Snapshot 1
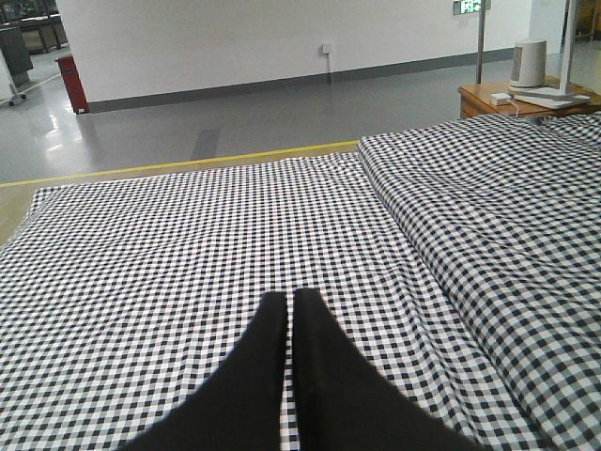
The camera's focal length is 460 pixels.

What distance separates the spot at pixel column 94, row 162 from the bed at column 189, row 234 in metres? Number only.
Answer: 2.55
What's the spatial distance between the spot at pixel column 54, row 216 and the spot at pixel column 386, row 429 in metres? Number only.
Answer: 1.43
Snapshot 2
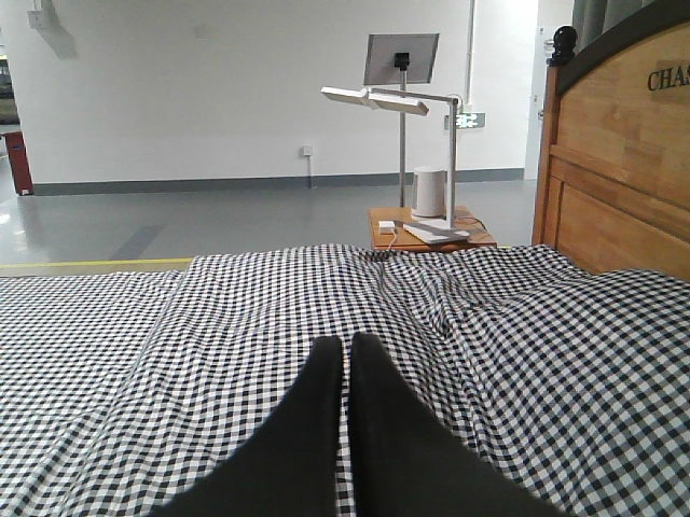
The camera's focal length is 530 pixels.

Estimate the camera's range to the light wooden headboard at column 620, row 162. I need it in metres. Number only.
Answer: 1.11
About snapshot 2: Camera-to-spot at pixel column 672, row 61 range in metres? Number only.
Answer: 0.91
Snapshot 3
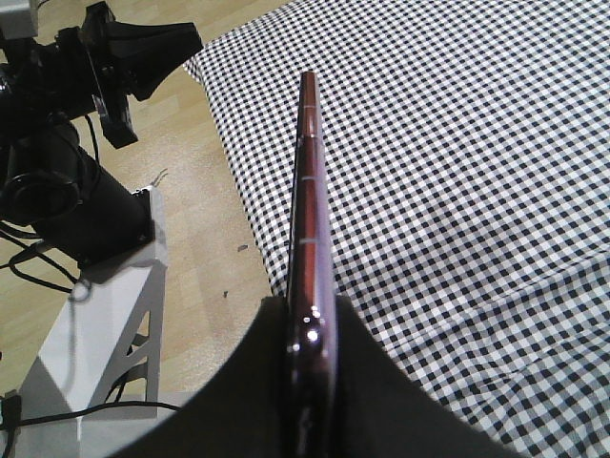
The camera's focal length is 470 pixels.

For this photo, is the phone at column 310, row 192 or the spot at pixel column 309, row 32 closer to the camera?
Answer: phone at column 310, row 192
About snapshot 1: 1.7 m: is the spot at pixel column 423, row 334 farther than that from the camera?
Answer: nope
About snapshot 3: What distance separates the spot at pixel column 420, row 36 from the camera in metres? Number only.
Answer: 1.01
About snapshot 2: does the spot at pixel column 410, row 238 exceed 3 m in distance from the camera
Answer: nope
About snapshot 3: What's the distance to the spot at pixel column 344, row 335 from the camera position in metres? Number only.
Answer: 0.10
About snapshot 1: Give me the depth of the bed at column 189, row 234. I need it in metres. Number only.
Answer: 1.13
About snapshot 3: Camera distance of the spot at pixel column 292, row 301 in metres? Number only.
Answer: 0.10
